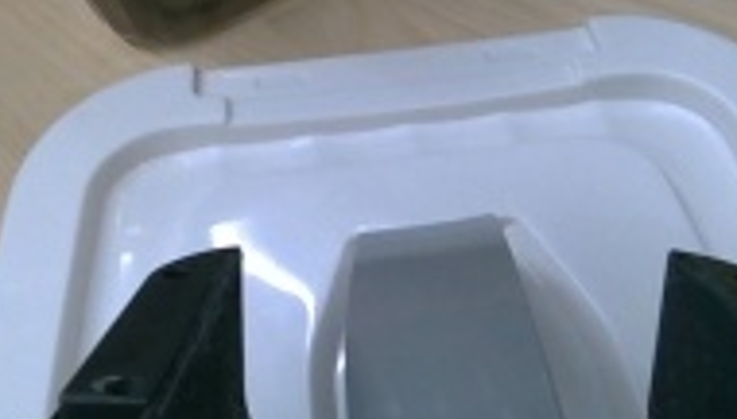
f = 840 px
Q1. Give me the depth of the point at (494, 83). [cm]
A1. The depth is 18.8 centimetres.

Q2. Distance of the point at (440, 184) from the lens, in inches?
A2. Roughly 6.8 inches.

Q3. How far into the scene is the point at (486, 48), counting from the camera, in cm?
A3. That's 19.7 centimetres.

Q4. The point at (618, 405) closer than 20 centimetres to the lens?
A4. Yes.

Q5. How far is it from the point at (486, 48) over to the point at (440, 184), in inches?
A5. The distance is about 1.7 inches.

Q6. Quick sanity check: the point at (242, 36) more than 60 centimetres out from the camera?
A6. No.

